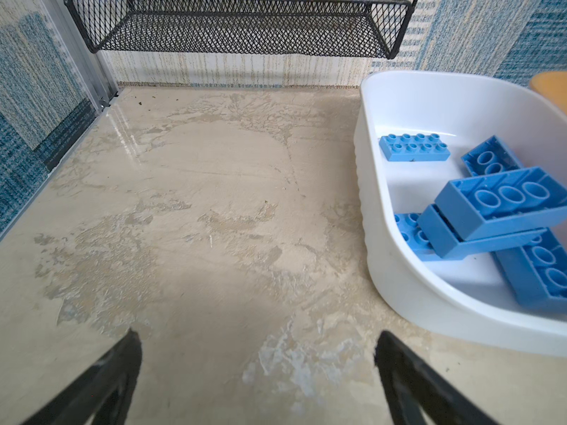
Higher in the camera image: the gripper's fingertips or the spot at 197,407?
the gripper's fingertips
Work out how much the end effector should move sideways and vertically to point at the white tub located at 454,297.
right 9.2 cm / up 0.3 cm
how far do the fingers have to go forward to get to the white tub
1.8 cm
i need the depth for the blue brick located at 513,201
14.2 cm
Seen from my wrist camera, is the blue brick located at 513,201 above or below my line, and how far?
up 2.6 cm
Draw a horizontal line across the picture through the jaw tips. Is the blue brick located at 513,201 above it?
yes
